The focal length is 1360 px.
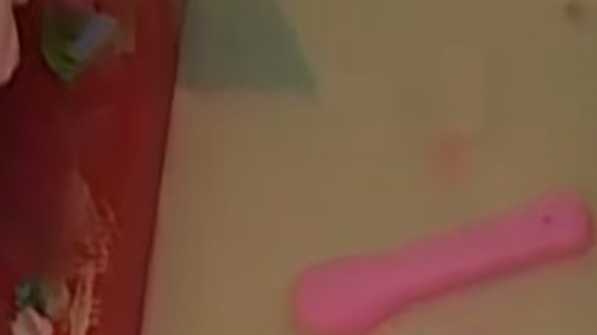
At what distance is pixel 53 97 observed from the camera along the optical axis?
1.727 ft

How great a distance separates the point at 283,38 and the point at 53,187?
0.750 ft

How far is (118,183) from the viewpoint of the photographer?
1.785ft

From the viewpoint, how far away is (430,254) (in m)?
0.55

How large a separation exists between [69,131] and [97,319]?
8.5 cm

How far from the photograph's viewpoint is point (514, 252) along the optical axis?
552mm

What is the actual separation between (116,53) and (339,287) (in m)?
0.13

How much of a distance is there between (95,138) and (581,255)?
0.652 ft

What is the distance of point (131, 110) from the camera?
0.55 meters

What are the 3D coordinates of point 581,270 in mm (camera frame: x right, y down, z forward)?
(112, 41, 542)

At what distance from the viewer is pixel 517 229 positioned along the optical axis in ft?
1.82

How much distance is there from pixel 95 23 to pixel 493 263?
18.6 centimetres

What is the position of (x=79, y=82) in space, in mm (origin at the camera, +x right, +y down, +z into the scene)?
(-86, -33, 537)

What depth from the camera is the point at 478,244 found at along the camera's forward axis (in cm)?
55.0

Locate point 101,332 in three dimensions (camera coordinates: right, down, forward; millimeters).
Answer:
(-70, 58, 481)

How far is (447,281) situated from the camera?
1.788ft

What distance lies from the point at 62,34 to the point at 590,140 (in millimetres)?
314

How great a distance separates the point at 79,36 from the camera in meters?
0.54

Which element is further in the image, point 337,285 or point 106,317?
point 337,285
